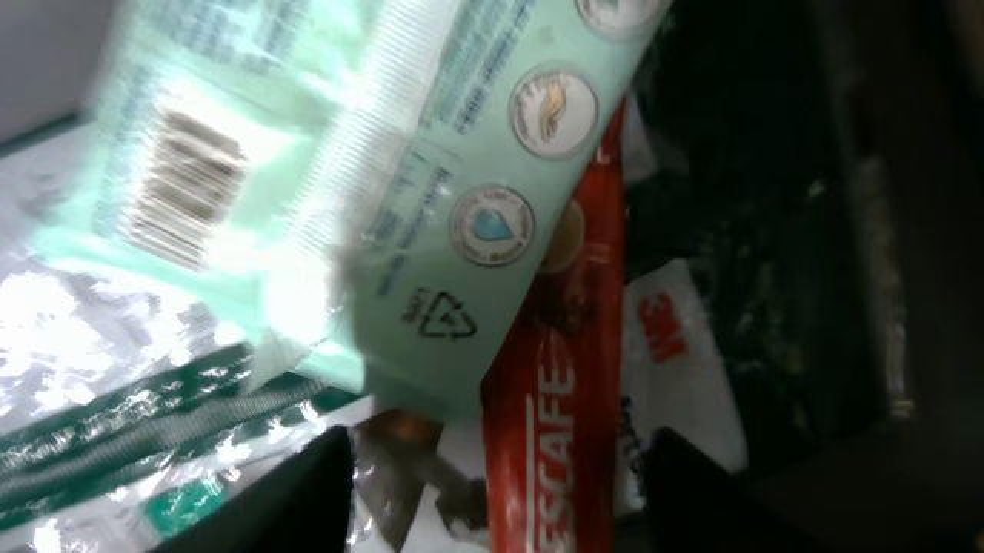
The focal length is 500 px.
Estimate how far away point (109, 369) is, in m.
0.10
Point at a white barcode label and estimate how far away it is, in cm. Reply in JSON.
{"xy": [192, 175], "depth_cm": 7.7}
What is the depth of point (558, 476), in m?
0.10
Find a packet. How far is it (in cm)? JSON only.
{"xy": [551, 381], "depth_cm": 9.2}
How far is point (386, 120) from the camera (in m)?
0.07
